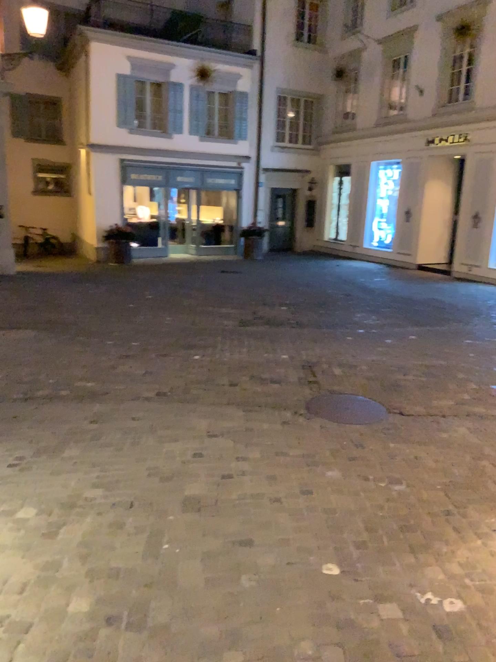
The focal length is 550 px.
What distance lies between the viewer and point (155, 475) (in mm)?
3568

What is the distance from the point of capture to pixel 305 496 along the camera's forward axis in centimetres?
337

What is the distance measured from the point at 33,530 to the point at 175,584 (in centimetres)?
90

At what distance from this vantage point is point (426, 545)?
2.89 metres

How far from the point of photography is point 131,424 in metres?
4.42

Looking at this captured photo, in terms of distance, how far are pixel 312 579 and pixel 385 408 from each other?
101 inches

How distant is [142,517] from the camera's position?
307cm

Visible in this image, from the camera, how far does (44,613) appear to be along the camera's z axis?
2311mm

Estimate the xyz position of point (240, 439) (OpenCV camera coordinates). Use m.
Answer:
(-0.05, 0.89, 4.21)

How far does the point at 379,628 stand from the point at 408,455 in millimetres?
1859

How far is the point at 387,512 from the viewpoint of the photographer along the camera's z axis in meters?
3.20

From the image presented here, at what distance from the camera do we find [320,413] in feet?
15.8

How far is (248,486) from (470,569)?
1356 mm

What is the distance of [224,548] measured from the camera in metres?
2.81

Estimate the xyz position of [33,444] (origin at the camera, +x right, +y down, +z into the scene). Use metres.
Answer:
(-1.54, 0.88, 3.97)

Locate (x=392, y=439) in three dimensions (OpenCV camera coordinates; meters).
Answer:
(1.14, 0.90, 4.28)
